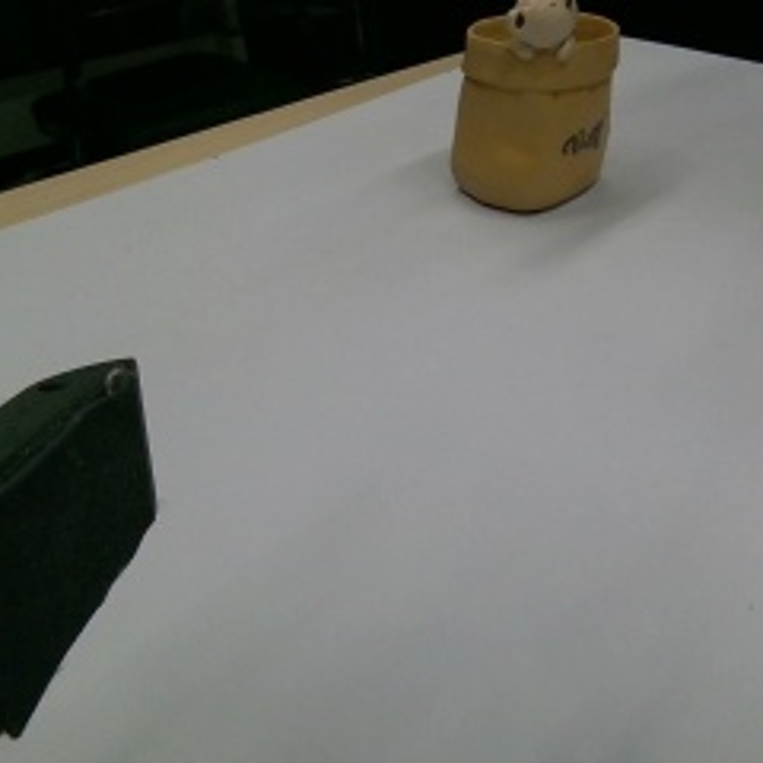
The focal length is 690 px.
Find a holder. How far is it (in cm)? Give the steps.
Position in the image: (532, 112)
Endpoints: (458, 96), (609, 114)
Span in the image = √((609 - 458)² + (114 - 96)²) = 152 px
Physical span ≈ 7.5 cm
Distance from the camera = focal length × physical span / span in the image = 690 × 7.5 / 152 = 34.0 cm
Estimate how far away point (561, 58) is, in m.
0.30
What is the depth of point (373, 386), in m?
0.25
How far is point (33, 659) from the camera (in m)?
0.07
